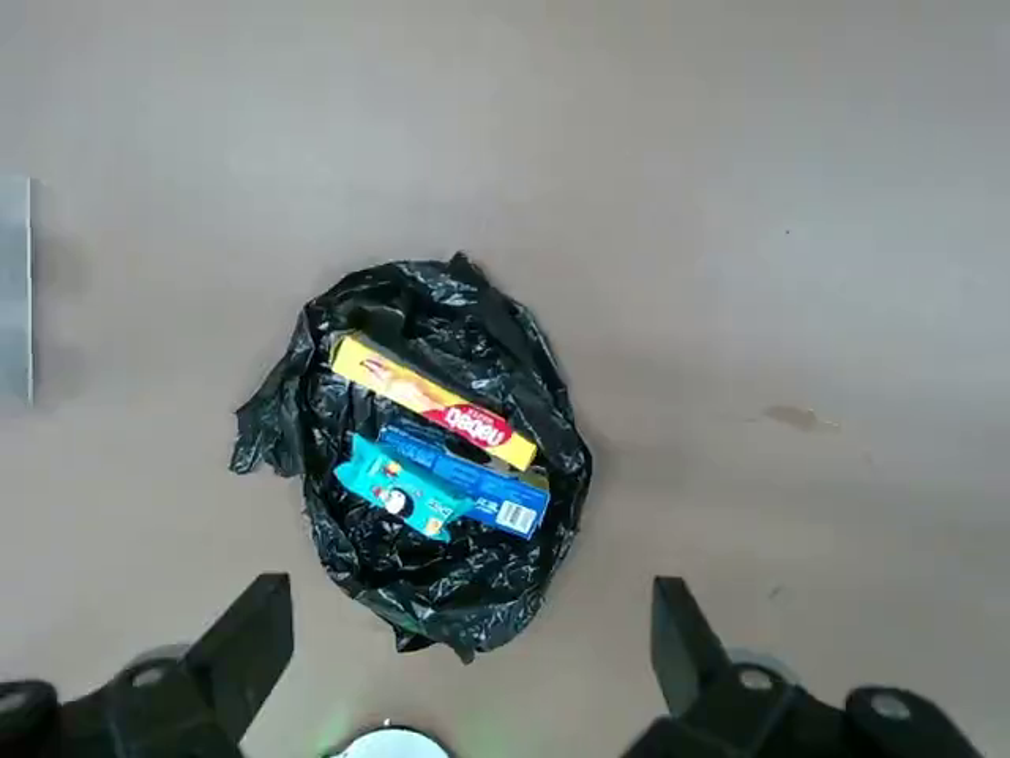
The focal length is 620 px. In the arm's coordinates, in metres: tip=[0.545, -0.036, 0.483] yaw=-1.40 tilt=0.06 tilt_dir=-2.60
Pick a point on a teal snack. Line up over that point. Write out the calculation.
Teal snack: at (398, 488)
Spot straight below the gripper: (496, 364)
Offset right in the picture ~ -0.092 m
Offset up in the picture ~ -0.116 m
Picture right, in the arm's axes = (cos(yaw), sin(yaw)) = (cos(-1.40), sin(-1.40)) = (0.170, -0.985)
Picture up, in the arm's axes = (-sin(yaw), cos(yaw)) = (0.985, 0.170)
Move = offset right * picture right + offset up * picture up = -0.092 * (0.170, -0.985) + (-0.116) * (0.985, 0.170) = (-0.130, 0.071) m
Target = tip + move = (0.545, -0.036) + (-0.130, 0.071) = (0.415, 0.035) m
Distance to move = sqrt((-0.130)**2 + 0.071**2) = 0.148 m
Lined up to begin with (within 0.02 m)? 0.148 >= 0.02, so no
